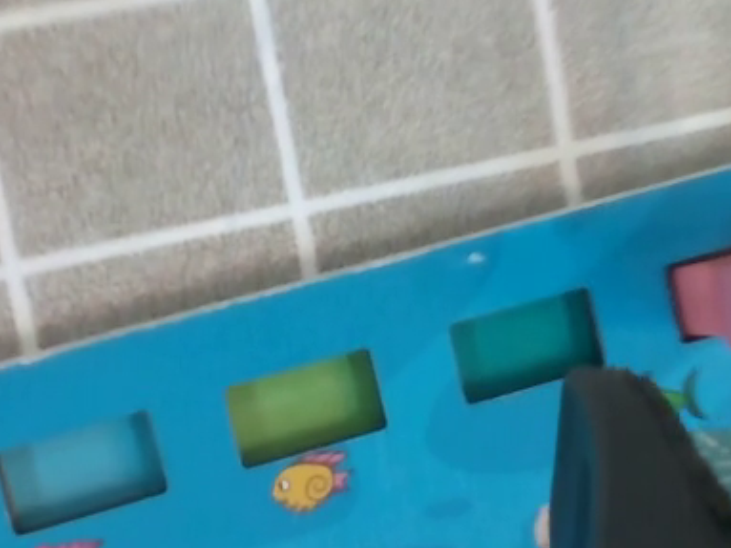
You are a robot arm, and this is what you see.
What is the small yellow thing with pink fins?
A cartoon fish
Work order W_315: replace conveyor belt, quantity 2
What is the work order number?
The work order number is W_315.
Could you tell me how far apart the spot at pixel (531, 436) and the spot at pixel (638, 230) really are?
Best guess: 40 millimetres.
Could you work out the distance between the spot at pixel (310, 159) and the blue wooden puzzle board @ (189, 508)?
About 61 millimetres apart.
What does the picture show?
A blue board with coloured rectangular recesses and cartoon sea creatures lies on a beige surface with a white grid, with a dark gripper part at the lower right.
